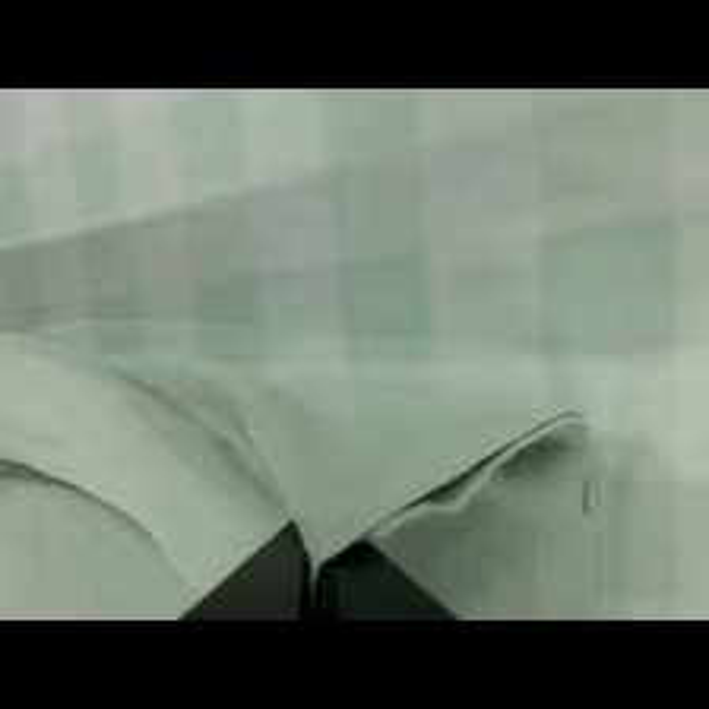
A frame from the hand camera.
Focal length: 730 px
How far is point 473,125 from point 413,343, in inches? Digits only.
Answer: 2.9
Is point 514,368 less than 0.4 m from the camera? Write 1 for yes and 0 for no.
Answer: 1
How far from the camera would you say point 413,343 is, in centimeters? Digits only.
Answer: 26.0
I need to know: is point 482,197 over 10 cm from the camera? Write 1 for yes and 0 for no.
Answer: 1
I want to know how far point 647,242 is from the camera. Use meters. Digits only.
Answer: 0.207
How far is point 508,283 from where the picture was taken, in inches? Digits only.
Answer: 9.2
